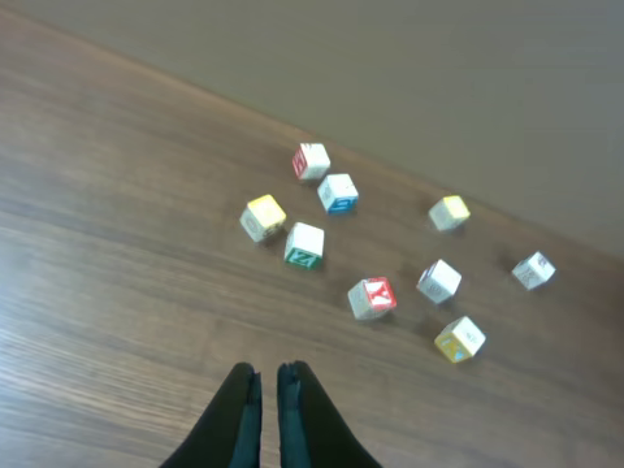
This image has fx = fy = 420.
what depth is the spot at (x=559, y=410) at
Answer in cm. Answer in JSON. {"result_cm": 46.4}
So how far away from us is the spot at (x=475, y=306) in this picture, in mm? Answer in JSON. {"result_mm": 497}
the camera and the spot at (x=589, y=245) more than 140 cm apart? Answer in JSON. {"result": false}
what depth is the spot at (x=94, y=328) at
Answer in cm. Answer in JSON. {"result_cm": 32.0}
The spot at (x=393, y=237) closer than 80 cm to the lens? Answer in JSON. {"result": true}
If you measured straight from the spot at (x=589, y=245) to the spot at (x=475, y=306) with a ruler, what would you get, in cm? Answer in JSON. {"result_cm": 27.3}
